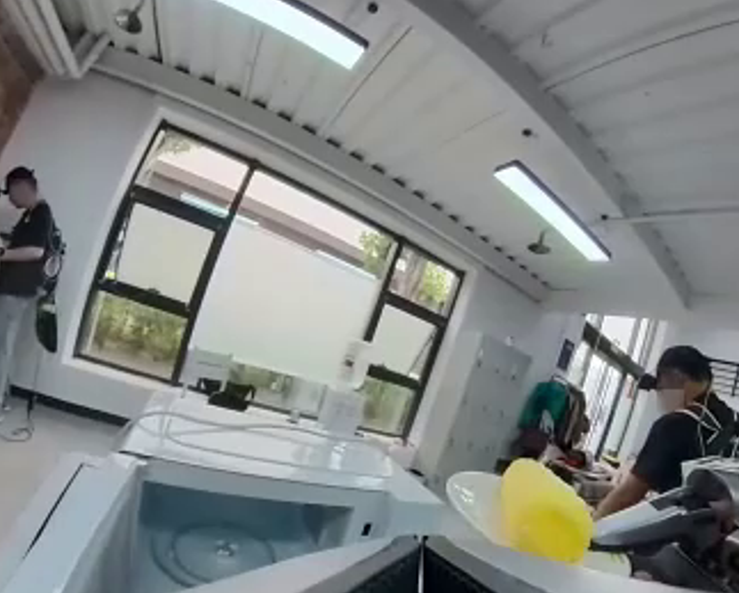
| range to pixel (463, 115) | 224.2 centimeters. |
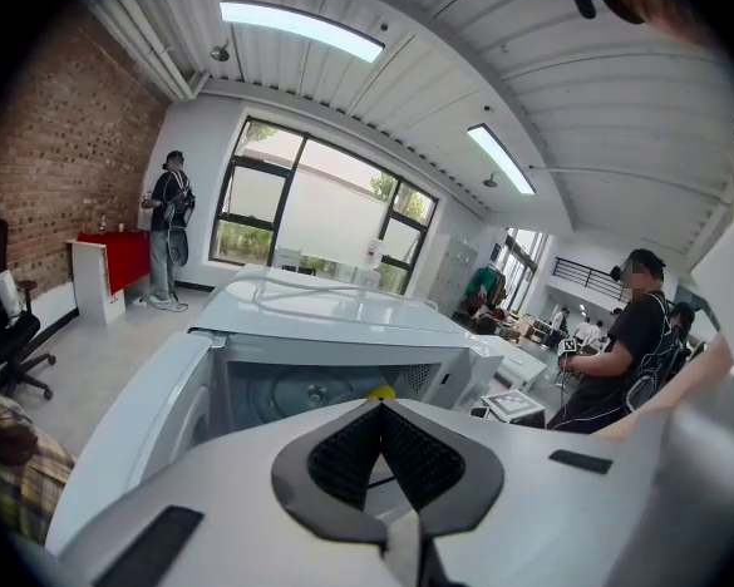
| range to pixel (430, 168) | 287.3 centimeters. |
